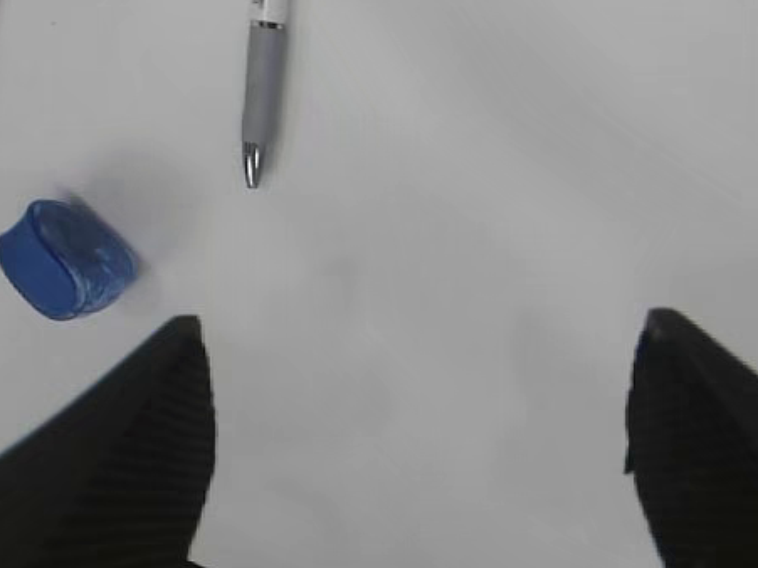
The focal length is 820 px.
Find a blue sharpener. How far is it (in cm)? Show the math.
Position in the image: (64, 261)
Edges: (22, 217), (110, 305)
Size in pixels = √((110 - 22)² + (305 - 217)²) = 124 px
Actual size ≈ 3.9 cm
Distance from the camera = focal length · actual size / size in pixels = 820 · 3.9 / 124 = 25.8 cm
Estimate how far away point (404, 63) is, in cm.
27.8
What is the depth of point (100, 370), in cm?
29.8
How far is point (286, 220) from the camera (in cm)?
28.7
